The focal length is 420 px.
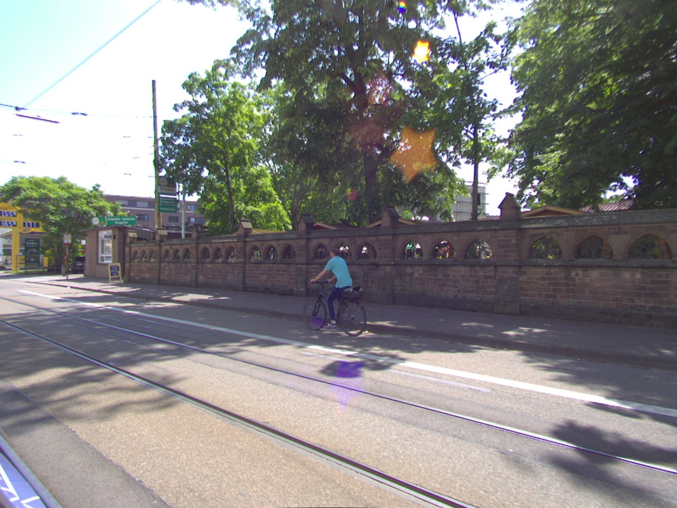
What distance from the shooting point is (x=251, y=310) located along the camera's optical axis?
40.4 feet

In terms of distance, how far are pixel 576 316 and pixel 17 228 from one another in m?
53.0

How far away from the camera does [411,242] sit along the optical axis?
1213 centimetres

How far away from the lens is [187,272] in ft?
64.2

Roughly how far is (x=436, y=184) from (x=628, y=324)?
11367 mm

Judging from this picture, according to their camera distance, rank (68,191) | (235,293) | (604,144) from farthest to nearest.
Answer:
(68,191) → (235,293) → (604,144)

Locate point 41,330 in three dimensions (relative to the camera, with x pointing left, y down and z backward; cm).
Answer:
(623, 156, -876)

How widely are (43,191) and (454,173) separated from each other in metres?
36.3

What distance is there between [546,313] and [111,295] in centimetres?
1754

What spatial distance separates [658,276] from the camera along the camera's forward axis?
27.3 ft

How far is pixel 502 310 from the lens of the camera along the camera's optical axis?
395 inches

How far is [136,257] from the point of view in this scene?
933 inches

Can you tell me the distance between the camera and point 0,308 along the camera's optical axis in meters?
12.7

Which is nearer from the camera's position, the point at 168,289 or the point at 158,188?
the point at 168,289

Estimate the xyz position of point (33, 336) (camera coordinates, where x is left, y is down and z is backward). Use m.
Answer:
(5.85, 1.54, -8.00)

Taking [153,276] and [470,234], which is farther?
[153,276]

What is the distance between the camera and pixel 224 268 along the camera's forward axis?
17.6 meters

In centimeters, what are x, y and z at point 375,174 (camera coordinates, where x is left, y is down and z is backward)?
(-173, -364, -1988)

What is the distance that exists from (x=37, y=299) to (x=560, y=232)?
17.8 meters

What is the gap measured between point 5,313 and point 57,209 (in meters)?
29.8

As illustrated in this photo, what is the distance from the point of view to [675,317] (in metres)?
8.09

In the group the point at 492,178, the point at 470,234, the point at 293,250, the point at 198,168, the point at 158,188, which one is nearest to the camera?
the point at 470,234

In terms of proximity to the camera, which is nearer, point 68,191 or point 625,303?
point 625,303
